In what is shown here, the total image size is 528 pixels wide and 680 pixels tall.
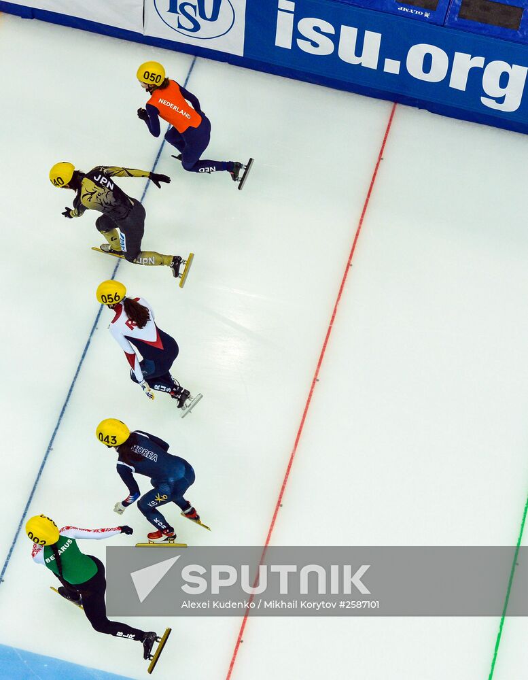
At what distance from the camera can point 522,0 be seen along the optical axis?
53.9ft

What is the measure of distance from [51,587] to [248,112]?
19.0 feet

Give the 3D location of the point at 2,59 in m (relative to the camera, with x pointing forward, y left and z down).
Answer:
(18.97, 2.56, -2.75)

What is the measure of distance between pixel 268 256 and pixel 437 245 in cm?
151

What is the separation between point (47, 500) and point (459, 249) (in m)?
4.40

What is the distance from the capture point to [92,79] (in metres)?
18.8

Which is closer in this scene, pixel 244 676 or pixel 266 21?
pixel 244 676

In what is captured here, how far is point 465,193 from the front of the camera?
1762cm

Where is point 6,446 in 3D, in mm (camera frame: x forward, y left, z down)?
(15687, 2087, 862)

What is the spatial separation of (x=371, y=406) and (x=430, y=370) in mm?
649

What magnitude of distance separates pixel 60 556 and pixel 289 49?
6618 mm

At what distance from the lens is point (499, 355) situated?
53.2 ft

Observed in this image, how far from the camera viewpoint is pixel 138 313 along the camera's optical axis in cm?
1420

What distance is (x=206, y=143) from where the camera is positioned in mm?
16922

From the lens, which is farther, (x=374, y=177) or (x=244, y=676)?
(x=374, y=177)

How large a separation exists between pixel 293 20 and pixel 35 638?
6313mm

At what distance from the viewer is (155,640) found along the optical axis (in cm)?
1405

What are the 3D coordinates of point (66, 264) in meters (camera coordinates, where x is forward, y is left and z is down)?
(17.12, 1.74, -0.67)

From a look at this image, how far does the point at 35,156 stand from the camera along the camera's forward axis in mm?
17969

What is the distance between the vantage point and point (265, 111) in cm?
1847

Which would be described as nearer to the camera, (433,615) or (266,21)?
(433,615)
